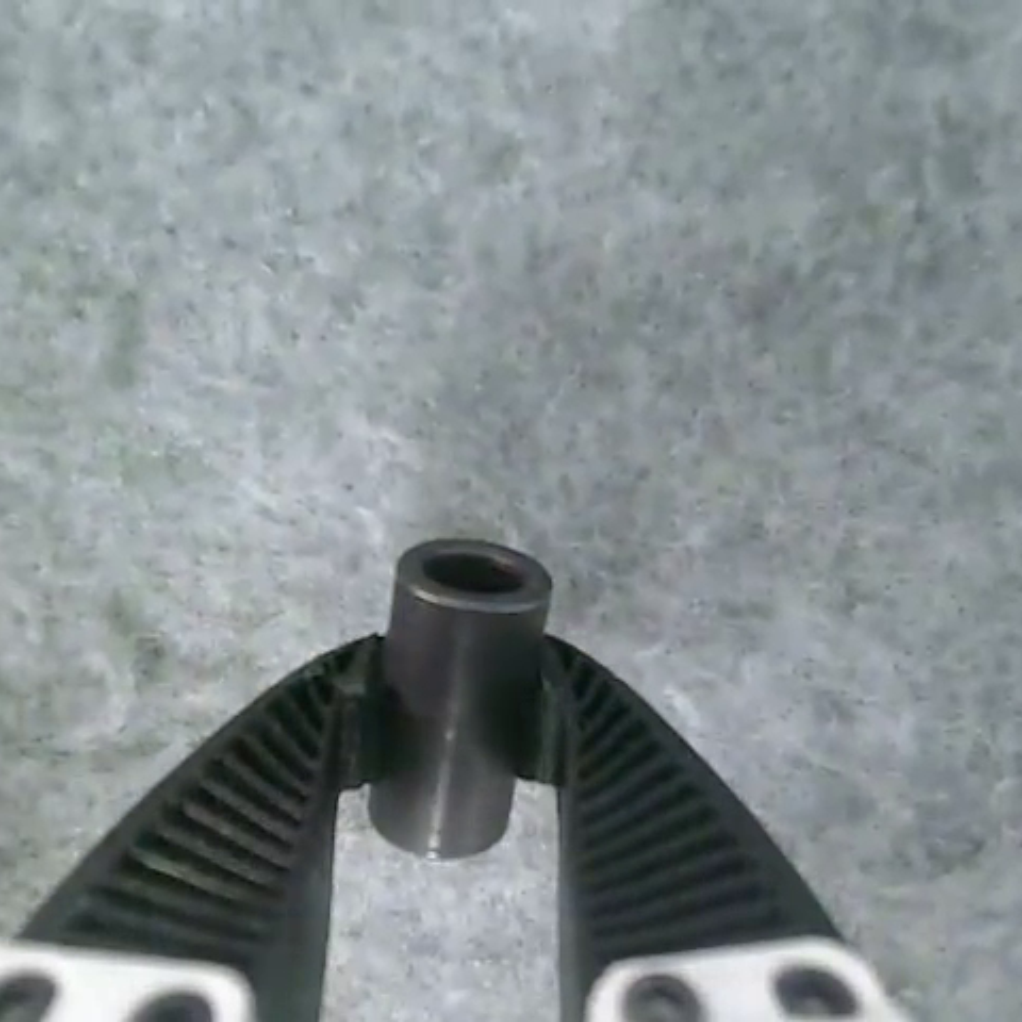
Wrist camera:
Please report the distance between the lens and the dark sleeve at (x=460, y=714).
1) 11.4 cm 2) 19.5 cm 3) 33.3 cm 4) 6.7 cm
1)
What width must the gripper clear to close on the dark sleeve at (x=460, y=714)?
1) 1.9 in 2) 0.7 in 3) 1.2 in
2)
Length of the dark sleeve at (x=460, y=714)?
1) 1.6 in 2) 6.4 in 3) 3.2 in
1)
